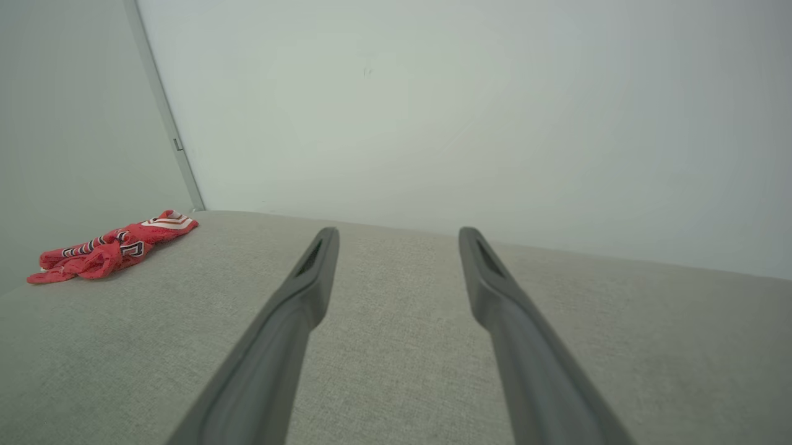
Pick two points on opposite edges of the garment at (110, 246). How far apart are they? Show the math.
Actual size ≈ 5.6 cm
Edge pixels: (106, 233), (119, 270)
Size in the image = √((119 - 106)² + (270 - 233)²) = 39 px
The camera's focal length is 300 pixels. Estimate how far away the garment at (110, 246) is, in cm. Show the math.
Distance from the camera = focal length · actual size / size in the image = 300 · 5.6 / 39 = 43.1 cm
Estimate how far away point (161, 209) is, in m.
0.882
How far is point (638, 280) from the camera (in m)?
0.345
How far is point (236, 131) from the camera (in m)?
0.811
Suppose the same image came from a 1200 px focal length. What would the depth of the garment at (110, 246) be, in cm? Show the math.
Distance from the camera = focal length · actual size / size in the image = 1200 · 5.6 / 39 = 172.3 cm
